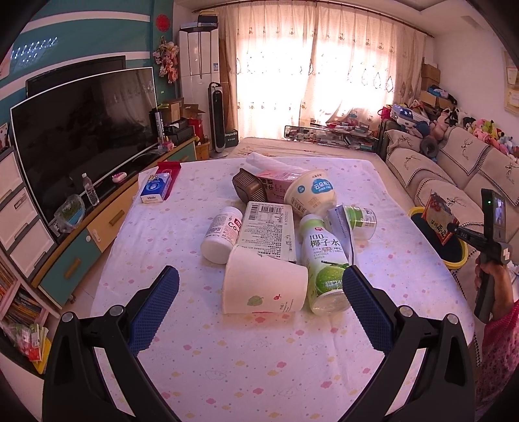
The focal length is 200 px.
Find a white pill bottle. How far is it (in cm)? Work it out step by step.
Location: (222, 234)
Edges: (208, 228), (236, 240)
Size in pixels = √((236 − 208)² + (240 − 228)²) = 30 px
Actual size ≈ 4.2 cm
Depth = focal length × actual size ÷ size in pixels = 200 × 4.2 ÷ 30 = 28.0 cm
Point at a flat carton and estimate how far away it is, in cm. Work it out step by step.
Location: (267, 229)
Edges: (242, 223), (294, 234)
Size in pixels = √((294 − 242)² + (234 − 223)²) = 53 px
Actual size ≈ 7.7 cm
Depth = focal length × actual size ÷ size in pixels = 200 × 7.7 ÷ 53 = 29.1 cm
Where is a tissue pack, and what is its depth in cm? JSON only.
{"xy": [156, 189], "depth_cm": 38.9}
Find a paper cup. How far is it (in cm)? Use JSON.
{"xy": [264, 286], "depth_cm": 19.0}
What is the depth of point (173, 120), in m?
1.771
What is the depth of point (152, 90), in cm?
151.1
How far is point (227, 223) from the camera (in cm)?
27.5
